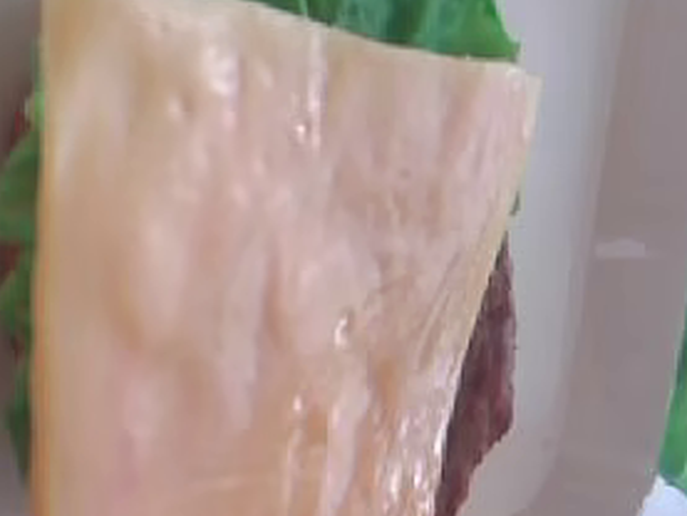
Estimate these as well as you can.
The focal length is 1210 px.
The distance between the lens and the spot at pixel column 633, row 475 is 0.32 m.
The camera sees the spot at pixel column 291, row 355 at a depth of 0.15 m.
Looking through the camera, the spot at pixel column 373, row 18 is about 0.19 m away.
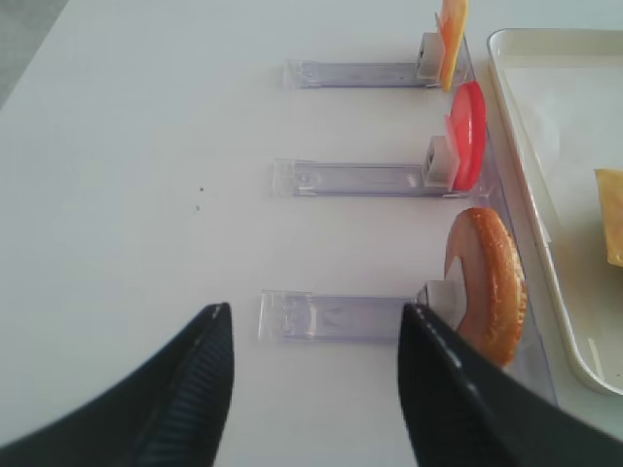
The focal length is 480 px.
The distance between the lens and the spot at pixel column 356, row 131 is 0.44 m.
The camera sees the spot at pixel column 305, row 133 at a depth of 0.44 m.
Looking through the camera, the spot at pixel column 542, row 116 is about 0.44 m away.
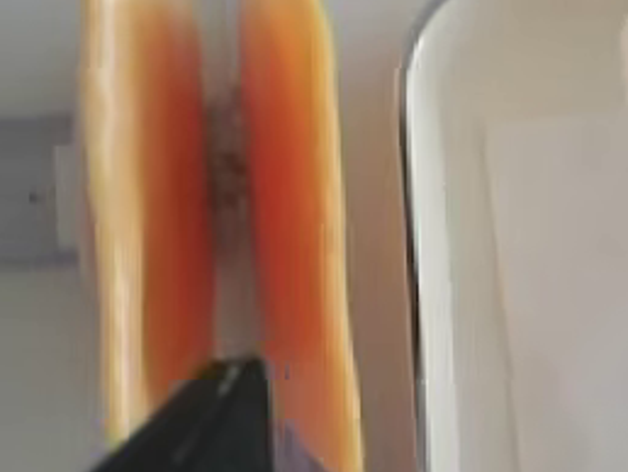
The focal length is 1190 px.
The distance between the lens and the spot at pixel column 237, row 271 is 0.28 m.
The camera sees the spot at pixel column 312, row 329 at a depth of 0.19 m.
Looking through the camera, the spot at pixel column 590, row 366 is about 0.28 m away.
